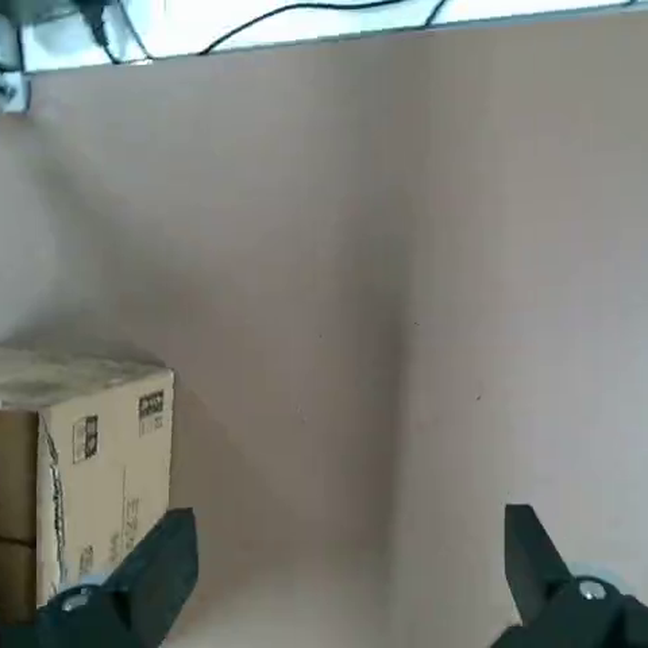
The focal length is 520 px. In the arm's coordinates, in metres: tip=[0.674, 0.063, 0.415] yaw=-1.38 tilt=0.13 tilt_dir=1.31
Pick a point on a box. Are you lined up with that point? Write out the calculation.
Box: at (62, 438)
Going straight down, the gripper lands at: (421, 354)
Offset right in the image ≈ -0.275 m
Offset up in the image ≈ -0.047 m
Image right, in the arm's axes = (cos(yaw), sin(yaw)) = (cos(-1.38), sin(-1.38)) = (0.190, -0.982)
Image up, in the arm's axes = (-sin(yaw), cos(yaw)) = (0.982, 0.190)
Move = offset right * image right + offset up * image up = -0.275 * (0.190, -0.982) + (-0.047) * (0.982, 0.190) = (-0.098, 0.261) m
Goal = tip + move = (0.674, 0.063) + (-0.098, 0.261) = (0.576, 0.324) m
Length of the move = sqrt((-0.098)^2 + 0.261^2) = 0.279 m
Lined up (within 0.02 m)? 0.279 >= 0.02, so no
